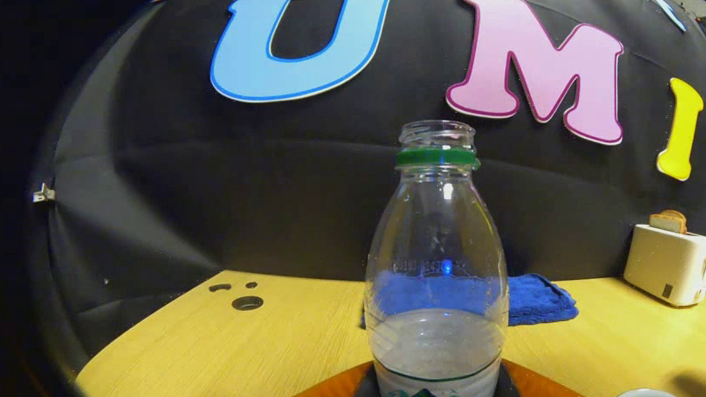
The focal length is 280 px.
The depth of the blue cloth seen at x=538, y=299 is 0.323 metres.
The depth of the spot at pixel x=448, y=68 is 0.338 metres.
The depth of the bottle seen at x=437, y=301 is 0.083 metres.
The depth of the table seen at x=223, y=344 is 0.274 metres.
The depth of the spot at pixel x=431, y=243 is 0.088 metres.
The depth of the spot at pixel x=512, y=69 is 0.323 metres.
